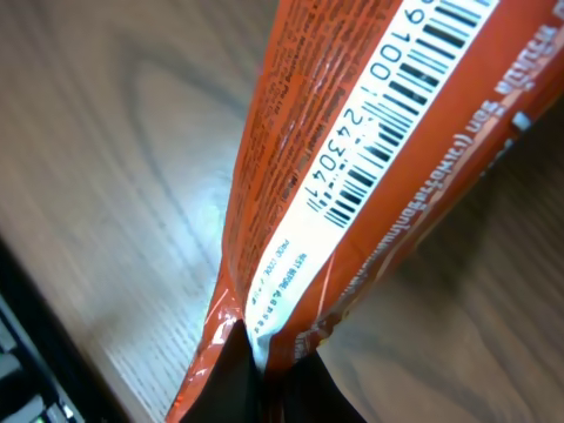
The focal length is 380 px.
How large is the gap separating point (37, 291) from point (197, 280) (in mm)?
130

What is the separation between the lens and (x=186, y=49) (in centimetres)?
19.9

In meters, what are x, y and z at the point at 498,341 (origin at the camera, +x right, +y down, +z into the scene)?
(0.096, 0.057, 0.173)

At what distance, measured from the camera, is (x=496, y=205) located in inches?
6.53

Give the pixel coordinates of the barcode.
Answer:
(403, 112)

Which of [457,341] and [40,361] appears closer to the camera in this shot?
[457,341]

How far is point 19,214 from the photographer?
25.2 cm

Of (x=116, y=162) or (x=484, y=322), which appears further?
(x=116, y=162)

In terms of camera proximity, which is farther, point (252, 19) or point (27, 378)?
point (27, 378)

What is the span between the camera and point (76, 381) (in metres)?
0.244

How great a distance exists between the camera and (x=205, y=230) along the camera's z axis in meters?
0.211

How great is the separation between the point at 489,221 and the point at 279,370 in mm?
132

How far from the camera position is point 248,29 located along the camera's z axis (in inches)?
7.39

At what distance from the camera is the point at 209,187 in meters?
0.206

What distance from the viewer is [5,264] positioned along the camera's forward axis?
256 millimetres

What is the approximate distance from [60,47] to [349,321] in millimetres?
231

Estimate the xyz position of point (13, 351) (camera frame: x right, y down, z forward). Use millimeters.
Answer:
(-179, 94, 243)

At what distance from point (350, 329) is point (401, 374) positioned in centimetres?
3.1
